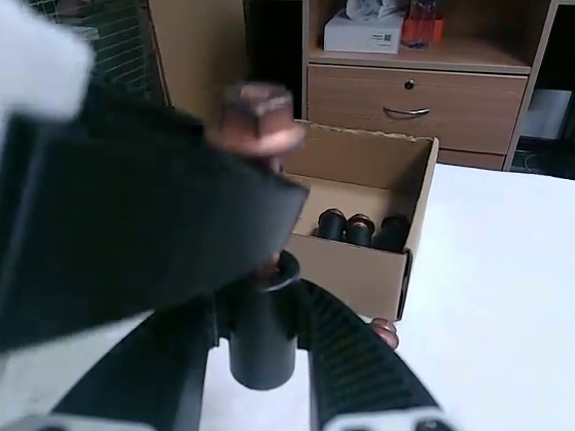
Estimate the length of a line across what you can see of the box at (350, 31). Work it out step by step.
Real size ≈ 18.9 cm
Edges: (324, 31), (400, 33)
Apparent size = √((400 − 324)² + (33 − 31)²) = 76 px
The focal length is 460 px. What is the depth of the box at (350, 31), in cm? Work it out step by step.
Depth = focal length × real size / apparent size = 460 × 18.9 / 76 = 114.4 cm
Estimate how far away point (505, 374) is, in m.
0.24
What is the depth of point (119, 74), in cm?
117.4
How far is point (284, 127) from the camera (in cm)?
8.9
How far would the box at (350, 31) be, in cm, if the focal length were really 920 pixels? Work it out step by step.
Depth = focal length × real size / apparent size = 920 × 18.9 / 76 = 228.8 cm
